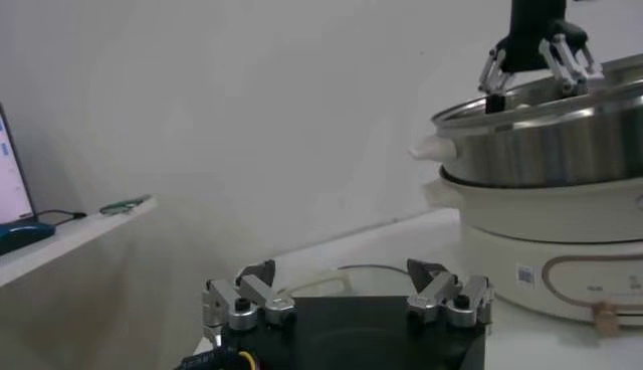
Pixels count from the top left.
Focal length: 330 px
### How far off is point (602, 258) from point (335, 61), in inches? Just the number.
21.2

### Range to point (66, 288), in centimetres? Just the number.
78.4

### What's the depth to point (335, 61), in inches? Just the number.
26.1

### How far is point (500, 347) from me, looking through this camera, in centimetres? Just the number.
32.1

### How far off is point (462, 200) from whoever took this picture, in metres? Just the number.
0.379

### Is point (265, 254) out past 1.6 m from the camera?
No.

